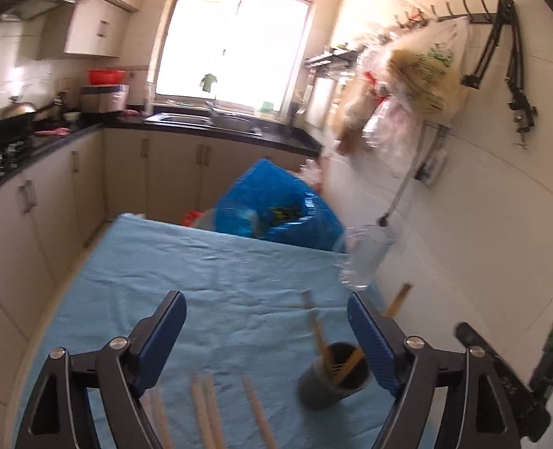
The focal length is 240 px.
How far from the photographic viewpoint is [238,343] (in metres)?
0.367

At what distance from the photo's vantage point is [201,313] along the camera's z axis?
0.394 m

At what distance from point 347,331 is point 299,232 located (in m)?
0.335

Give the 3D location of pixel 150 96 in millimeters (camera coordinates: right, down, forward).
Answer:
(-923, -959, 1413)

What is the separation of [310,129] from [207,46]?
1.121 m

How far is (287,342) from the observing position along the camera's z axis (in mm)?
395

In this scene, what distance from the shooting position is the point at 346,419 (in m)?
0.278

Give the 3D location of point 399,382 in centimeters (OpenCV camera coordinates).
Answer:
(4.3, 5.4, 6.1)

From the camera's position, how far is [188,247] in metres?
0.530

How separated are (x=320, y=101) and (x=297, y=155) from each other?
1.479 ft

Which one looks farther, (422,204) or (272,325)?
(422,204)

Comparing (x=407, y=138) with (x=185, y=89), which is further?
(x=185, y=89)

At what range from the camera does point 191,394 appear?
0.264 m

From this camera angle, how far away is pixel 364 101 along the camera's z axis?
2.725 ft

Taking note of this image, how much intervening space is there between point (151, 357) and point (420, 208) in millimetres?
726

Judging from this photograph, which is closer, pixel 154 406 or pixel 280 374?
pixel 154 406

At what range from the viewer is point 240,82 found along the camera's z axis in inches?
67.82
